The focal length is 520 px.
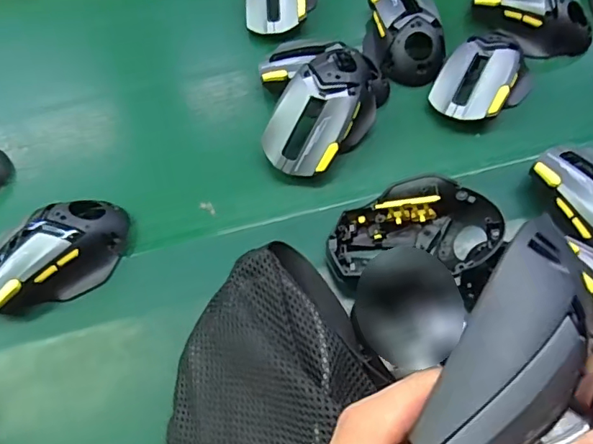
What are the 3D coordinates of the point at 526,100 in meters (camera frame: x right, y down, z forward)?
(0.204, -0.108, 0.459)

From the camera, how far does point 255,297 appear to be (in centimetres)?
33.1

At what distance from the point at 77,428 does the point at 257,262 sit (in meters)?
0.161

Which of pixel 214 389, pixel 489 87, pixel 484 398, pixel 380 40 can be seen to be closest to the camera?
pixel 484 398

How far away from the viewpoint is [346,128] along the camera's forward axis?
41.3cm

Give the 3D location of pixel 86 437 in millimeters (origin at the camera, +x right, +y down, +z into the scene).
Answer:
(-137, 141, 336)

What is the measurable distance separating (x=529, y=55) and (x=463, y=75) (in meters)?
0.105

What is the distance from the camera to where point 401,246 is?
38.2cm

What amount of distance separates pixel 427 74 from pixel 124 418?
0.376 meters

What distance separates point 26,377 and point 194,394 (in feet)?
0.411

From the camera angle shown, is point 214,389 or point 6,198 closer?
point 214,389

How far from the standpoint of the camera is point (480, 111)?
43.3 centimetres

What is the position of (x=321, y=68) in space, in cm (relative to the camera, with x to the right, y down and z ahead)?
(2.0, -12.4, 41.5)

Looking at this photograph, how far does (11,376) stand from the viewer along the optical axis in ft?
1.162

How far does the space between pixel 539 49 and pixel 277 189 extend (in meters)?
0.289

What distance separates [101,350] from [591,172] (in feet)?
1.248

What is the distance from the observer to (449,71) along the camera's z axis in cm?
45.0

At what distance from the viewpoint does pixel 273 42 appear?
1.708 feet

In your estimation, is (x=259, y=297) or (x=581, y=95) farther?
(x=581, y=95)

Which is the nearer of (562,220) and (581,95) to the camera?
(562,220)

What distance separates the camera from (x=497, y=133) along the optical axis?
1.474 ft

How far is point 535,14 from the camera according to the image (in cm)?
47.5

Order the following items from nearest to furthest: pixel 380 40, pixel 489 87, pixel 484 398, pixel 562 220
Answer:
1. pixel 484 398
2. pixel 562 220
3. pixel 489 87
4. pixel 380 40
